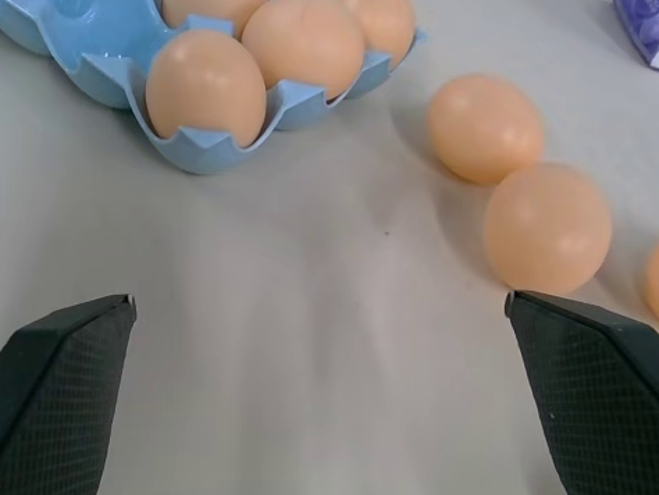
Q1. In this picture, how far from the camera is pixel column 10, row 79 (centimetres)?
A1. About 20.0 cm.

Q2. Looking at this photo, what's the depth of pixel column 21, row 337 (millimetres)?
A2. About 71 mm.

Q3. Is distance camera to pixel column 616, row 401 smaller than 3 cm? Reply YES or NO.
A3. NO.

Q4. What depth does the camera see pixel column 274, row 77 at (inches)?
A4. About 7.7 in.

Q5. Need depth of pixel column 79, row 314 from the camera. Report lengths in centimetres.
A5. About 8.1 cm.

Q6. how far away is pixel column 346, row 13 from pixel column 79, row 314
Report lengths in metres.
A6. About 0.162 m.

